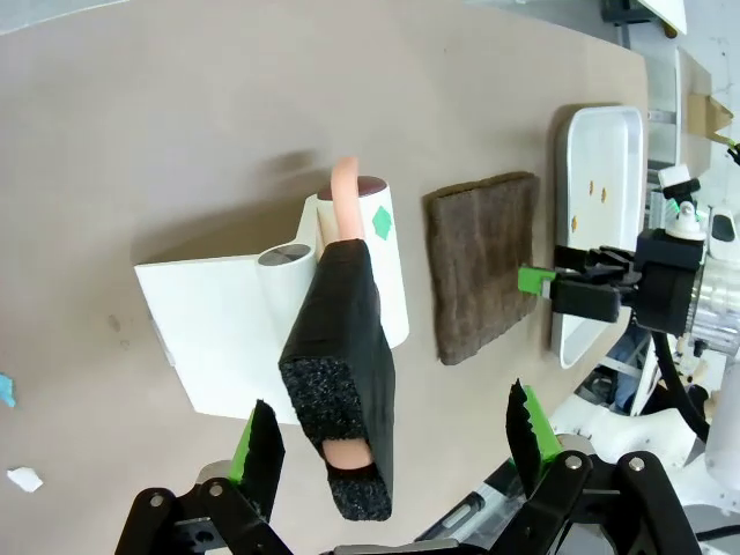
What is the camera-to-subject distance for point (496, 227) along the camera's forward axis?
0.39 meters

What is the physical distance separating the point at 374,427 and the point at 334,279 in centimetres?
5.3

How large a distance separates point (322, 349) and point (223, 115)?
0.554ft

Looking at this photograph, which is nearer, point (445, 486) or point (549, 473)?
point (549, 473)

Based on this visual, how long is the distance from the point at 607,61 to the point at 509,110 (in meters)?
0.30

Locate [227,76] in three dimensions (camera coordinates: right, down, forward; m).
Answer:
(-0.086, -0.126, 0.202)

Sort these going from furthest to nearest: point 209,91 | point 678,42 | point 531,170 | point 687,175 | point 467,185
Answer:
point 678,42, point 531,170, point 467,185, point 687,175, point 209,91

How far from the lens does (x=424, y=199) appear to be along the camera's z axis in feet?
1.08

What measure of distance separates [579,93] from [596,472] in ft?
1.71

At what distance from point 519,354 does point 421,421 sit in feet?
0.59

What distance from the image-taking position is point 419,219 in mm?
331

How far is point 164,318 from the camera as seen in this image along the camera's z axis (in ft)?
0.70

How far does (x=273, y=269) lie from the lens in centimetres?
16.1

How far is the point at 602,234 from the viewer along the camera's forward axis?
0.60 metres

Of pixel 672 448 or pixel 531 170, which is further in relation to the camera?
pixel 672 448

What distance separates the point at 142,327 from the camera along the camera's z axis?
0.701 feet

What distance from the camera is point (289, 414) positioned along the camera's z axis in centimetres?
22.2

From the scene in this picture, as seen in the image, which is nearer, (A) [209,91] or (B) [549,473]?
(B) [549,473]

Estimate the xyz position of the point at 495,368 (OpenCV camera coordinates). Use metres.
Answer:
(0.140, 0.082, 0.482)

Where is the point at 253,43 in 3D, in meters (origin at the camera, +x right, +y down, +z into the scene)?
(-0.073, -0.149, 0.205)

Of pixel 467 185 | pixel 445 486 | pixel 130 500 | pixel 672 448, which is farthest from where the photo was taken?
pixel 672 448

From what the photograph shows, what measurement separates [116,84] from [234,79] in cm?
6.8

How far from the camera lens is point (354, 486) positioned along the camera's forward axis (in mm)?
134
